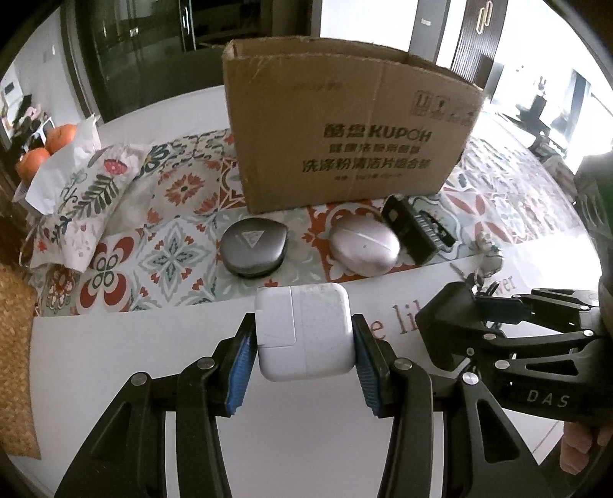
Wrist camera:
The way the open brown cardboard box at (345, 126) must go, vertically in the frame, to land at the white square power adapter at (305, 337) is down.
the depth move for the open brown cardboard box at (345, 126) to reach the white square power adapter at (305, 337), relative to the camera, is closer
